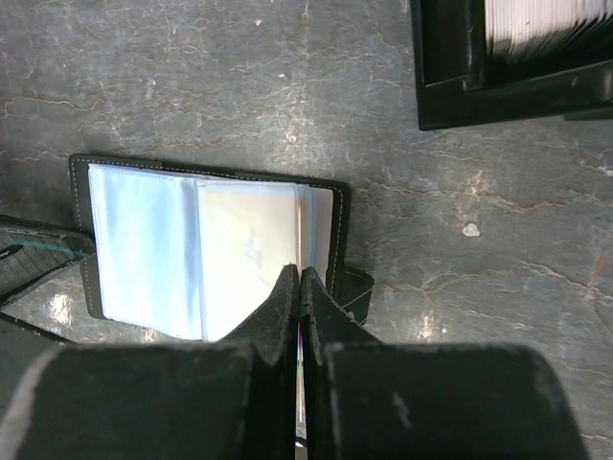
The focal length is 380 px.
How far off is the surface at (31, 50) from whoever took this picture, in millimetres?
About 210 millimetres.
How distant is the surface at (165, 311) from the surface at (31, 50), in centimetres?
About 16.6 centimetres.
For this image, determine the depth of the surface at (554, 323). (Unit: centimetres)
Roughly 17.0 centimetres.
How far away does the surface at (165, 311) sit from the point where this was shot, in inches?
Close to 8.6 inches.
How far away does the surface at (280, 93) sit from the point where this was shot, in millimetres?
Roughly 178 millimetres.
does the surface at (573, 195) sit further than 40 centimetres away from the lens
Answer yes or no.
no
